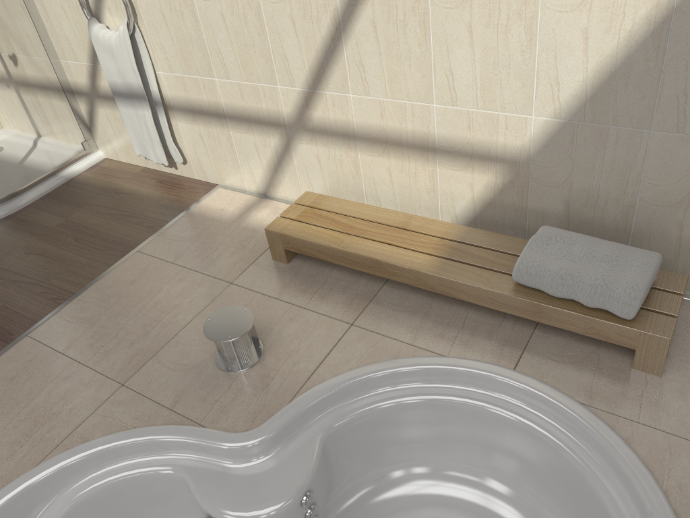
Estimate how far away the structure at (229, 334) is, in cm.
177.1
